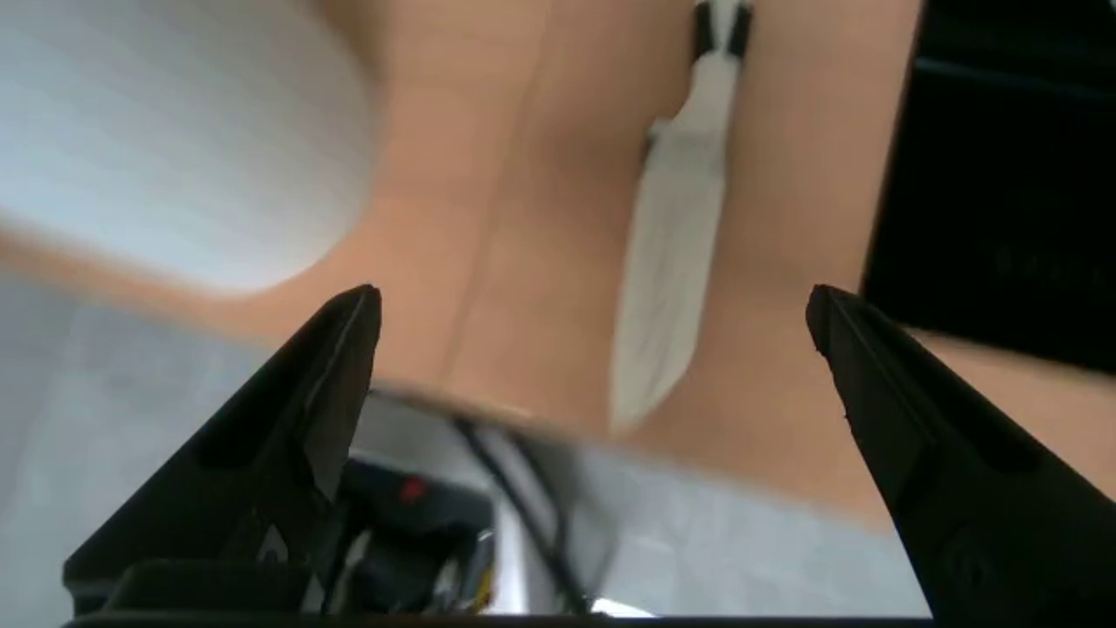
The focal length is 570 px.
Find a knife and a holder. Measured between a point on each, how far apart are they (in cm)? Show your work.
Knife: pixel (680, 279), depth ≈ 28.7 cm
Holder: pixel (175, 140), depth ≈ 21.0 cm
Offset across the image ≈ 21.0 cm
Depth offset = 28.7 - 21.0 = 7.7 cm
Total distance = √(offset across the image² + depth offset²) = √(21.0² + 7.7²) = 22.4 cm
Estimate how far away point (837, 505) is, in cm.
27.6
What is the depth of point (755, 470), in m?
0.281
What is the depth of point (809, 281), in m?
0.287
